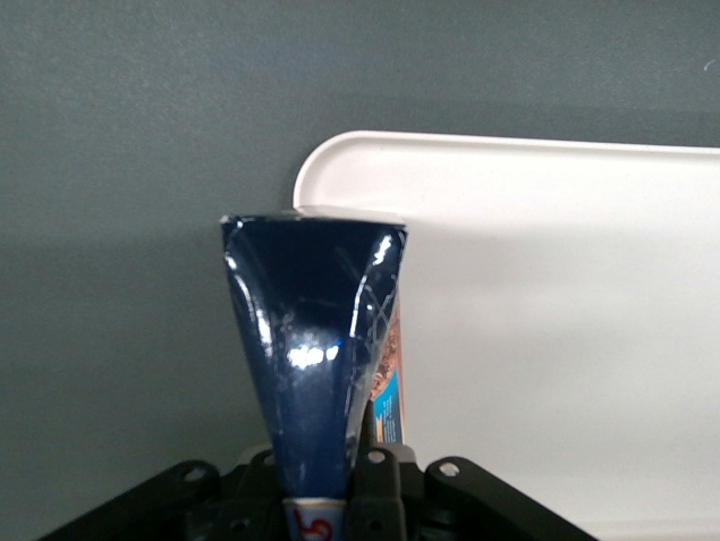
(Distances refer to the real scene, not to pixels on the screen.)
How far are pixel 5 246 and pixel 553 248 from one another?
11.25 inches

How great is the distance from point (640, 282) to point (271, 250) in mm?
224

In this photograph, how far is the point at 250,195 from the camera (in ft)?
0.734

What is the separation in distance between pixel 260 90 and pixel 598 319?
224 millimetres

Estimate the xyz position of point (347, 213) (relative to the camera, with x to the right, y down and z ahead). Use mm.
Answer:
(-6, -29, 222)

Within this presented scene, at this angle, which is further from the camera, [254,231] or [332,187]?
[332,187]

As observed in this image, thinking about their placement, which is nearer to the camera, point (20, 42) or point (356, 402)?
point (356, 402)

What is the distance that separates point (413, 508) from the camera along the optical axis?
10.4 cm

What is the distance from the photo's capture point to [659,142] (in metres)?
0.235

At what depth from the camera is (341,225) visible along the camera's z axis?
0.139m

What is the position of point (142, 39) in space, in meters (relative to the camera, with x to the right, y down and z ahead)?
(-0.101, -0.107, 0.204)

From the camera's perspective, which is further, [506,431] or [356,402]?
[506,431]

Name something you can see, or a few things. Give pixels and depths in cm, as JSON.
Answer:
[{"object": "box", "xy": [320, 361], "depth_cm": 11.2}]

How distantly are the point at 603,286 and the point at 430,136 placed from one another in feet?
0.435

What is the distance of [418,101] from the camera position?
0.221 metres

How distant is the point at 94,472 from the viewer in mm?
251

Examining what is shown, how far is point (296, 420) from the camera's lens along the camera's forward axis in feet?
0.346

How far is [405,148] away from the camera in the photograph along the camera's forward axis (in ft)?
0.737
